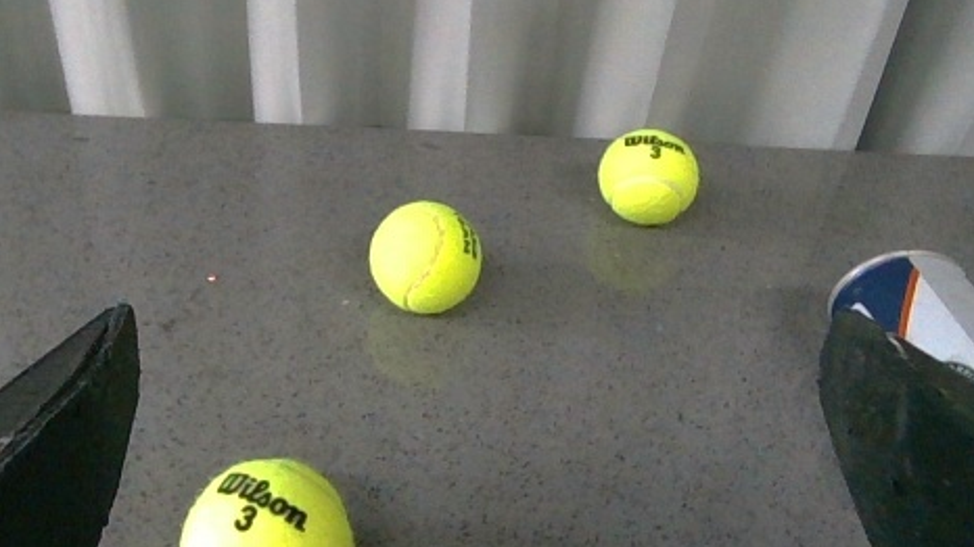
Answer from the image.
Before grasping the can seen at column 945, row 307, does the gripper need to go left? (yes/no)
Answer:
no
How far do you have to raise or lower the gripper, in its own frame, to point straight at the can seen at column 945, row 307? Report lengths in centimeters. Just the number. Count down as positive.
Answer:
17.6
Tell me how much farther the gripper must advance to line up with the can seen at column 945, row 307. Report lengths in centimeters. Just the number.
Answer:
21.8
